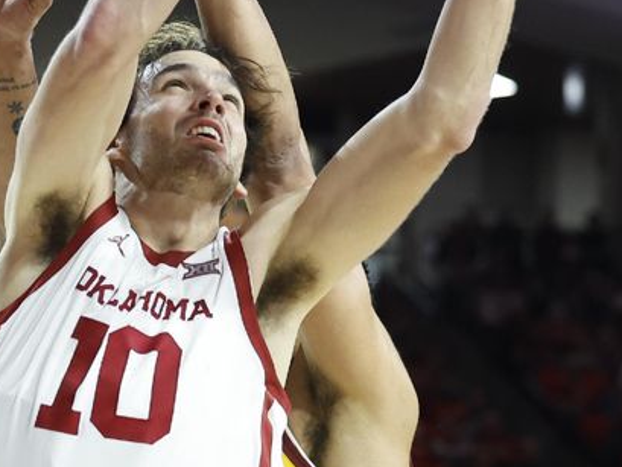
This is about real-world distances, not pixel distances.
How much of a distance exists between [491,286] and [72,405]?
17.8m

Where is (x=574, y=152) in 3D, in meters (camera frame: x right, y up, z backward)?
(3.85, 1.18, -26.78)

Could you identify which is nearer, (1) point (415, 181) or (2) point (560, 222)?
(1) point (415, 181)

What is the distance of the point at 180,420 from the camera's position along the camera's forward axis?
106 inches

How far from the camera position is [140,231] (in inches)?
117

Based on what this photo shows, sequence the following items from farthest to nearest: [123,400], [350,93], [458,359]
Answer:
1. [350,93]
2. [458,359]
3. [123,400]

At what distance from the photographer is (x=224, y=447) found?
107 inches

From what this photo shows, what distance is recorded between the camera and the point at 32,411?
2.68 m

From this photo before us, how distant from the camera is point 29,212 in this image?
9.31 ft

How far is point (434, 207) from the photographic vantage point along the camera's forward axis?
27178 millimetres

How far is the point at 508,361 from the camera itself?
19.2m

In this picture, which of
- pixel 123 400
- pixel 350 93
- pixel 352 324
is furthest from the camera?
pixel 350 93

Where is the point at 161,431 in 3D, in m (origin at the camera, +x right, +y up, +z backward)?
(-0.22, -0.29, -2.69)

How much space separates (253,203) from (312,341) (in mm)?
412

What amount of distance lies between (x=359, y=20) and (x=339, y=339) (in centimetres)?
1613

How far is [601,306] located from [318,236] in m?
17.4

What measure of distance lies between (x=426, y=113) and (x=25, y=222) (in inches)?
25.6

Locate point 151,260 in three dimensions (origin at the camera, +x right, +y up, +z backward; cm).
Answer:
(-25, -4, -289)

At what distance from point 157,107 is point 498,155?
24221 mm

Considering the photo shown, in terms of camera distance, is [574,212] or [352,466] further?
[574,212]

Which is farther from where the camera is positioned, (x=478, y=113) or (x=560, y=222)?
(x=560, y=222)

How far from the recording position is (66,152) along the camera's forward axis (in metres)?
2.79

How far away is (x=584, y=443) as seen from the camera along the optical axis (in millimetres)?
17952
